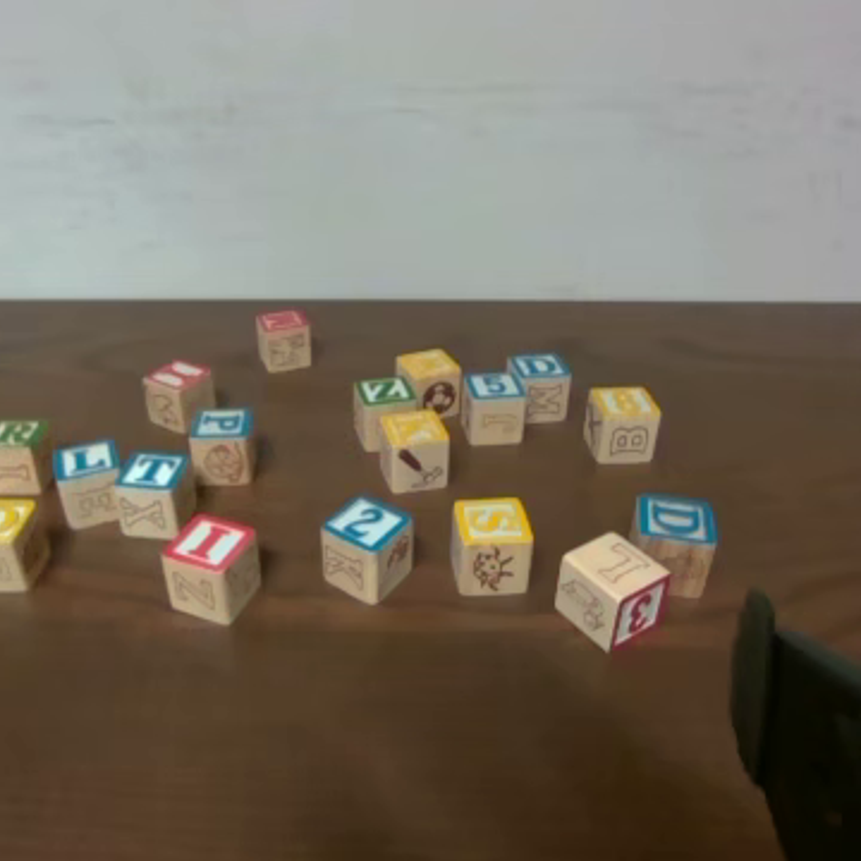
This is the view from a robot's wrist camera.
Q1. In the robot's view, is the butterfly cube located at (369,529) narrower than 2.5 centimeters?
A1. nope

Q2. Can you confirm whether the yellow-topped cube located at (491,524) is wider than 2 centimeters?
A2. yep

